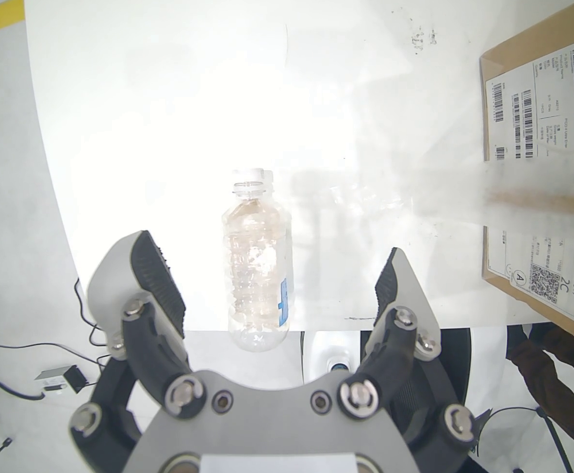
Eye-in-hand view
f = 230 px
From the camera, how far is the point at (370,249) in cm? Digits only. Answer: 26.6
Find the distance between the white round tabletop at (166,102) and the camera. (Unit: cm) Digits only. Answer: 22.8
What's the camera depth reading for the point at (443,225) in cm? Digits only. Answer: 25.9
